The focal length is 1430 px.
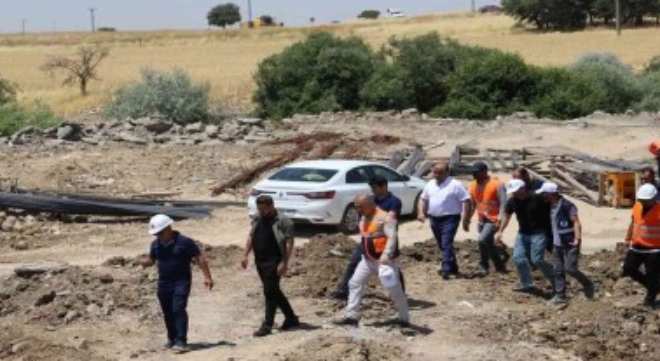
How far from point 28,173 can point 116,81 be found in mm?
39165

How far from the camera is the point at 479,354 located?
1438 cm

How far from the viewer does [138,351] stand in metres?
15.0

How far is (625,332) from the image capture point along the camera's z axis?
50.3 feet

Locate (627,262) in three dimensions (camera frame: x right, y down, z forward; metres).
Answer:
(3.34, 0.92, 15.91)

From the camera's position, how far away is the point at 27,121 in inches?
1562

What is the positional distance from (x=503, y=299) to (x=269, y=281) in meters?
3.62

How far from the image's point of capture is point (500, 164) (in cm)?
2982

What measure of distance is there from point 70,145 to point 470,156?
9.97m

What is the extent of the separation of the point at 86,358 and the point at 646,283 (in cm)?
632

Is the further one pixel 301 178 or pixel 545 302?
pixel 301 178

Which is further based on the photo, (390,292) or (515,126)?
(515,126)

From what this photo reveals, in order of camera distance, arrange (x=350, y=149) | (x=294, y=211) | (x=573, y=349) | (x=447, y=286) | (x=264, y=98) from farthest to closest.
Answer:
1. (x=264, y=98)
2. (x=350, y=149)
3. (x=294, y=211)
4. (x=447, y=286)
5. (x=573, y=349)

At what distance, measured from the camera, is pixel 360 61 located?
4396cm

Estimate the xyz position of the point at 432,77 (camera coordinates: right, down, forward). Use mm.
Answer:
(3137, -3163, 43776)

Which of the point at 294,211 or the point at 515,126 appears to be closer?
the point at 294,211

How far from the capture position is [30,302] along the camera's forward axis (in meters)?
17.6

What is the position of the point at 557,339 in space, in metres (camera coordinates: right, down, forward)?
(2.43, 1.69, 15.12)

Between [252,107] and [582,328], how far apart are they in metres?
35.8

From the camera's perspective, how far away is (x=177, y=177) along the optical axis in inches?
1222

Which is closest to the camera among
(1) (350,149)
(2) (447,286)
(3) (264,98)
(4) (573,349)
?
(4) (573,349)

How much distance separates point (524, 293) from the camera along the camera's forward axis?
683 inches

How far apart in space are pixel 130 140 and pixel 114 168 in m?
3.59
